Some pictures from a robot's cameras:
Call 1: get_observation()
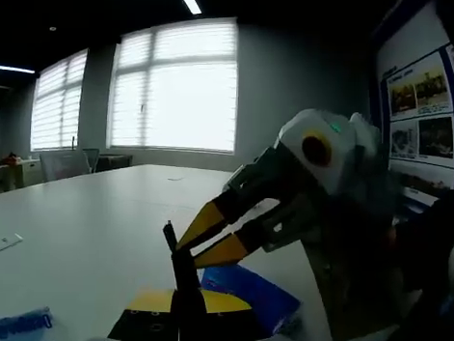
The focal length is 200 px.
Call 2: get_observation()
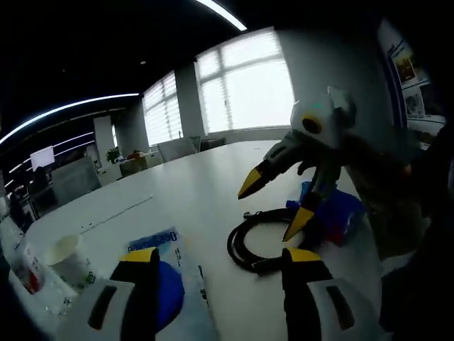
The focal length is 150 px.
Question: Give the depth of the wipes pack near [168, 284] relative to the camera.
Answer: 0.13 m

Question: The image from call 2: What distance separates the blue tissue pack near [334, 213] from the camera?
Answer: 0.17 m

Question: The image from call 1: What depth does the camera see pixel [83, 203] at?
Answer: 0.54 m

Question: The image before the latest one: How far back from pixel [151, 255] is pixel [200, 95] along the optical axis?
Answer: 1.97 m

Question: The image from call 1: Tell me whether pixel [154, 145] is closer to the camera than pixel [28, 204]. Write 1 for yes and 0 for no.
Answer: 0

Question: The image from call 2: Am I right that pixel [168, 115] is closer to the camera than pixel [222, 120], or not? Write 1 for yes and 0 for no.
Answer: 0

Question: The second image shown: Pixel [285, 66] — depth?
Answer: 1.64 m

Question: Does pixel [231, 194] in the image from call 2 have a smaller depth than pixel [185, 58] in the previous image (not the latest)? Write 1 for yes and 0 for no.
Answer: 1

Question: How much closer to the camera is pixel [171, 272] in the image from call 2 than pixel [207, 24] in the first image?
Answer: 2.06 m

